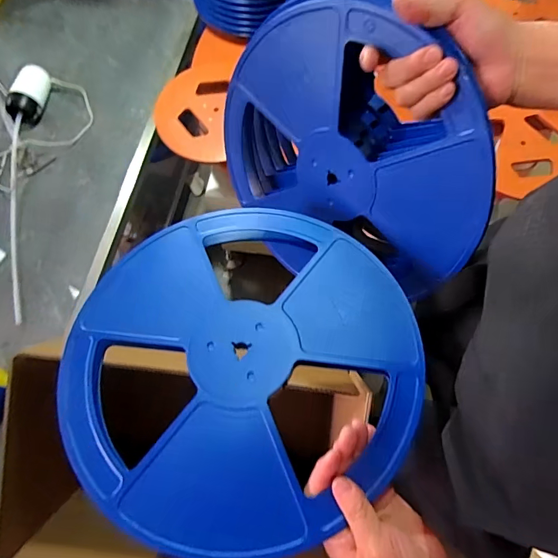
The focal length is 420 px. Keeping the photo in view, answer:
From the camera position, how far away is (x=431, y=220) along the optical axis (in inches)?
16.56

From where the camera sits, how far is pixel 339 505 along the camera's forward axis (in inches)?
12.83

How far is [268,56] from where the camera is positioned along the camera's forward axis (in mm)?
433

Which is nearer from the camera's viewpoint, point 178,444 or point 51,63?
point 178,444

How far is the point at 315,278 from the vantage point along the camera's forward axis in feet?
1.383

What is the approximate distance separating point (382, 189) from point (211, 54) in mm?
774

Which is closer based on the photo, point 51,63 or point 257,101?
point 257,101

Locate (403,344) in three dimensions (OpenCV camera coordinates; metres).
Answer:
(0.113, 0.060, 0.384)

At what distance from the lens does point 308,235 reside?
0.447m

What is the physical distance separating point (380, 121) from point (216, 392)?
1.058 feet

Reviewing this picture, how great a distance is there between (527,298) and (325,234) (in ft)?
0.732

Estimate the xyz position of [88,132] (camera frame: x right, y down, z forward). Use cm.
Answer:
(-45.9, -35.4, 101.9)

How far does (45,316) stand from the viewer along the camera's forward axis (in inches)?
33.34

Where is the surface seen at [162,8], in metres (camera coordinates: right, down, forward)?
(-0.312, -0.728, 1.141)

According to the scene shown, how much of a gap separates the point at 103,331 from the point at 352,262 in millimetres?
254

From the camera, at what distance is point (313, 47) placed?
40.2 cm

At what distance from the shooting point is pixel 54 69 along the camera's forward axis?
106.4 centimetres

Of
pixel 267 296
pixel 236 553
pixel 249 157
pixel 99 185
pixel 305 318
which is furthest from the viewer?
pixel 267 296

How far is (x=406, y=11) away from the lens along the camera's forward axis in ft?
1.090

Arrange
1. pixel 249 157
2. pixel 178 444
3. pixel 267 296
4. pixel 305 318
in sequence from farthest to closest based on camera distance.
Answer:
1. pixel 267 296
2. pixel 249 157
3. pixel 305 318
4. pixel 178 444

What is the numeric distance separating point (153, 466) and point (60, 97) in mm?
1013

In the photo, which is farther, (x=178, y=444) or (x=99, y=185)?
(x=99, y=185)

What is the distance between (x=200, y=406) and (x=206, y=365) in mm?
36
